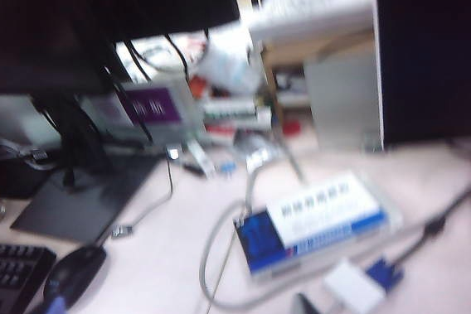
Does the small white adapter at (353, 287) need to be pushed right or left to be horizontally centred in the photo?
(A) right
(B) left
(B) left
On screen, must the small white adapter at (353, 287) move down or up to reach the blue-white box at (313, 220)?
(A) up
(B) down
(A) up
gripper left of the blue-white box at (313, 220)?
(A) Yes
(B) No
(A) Yes
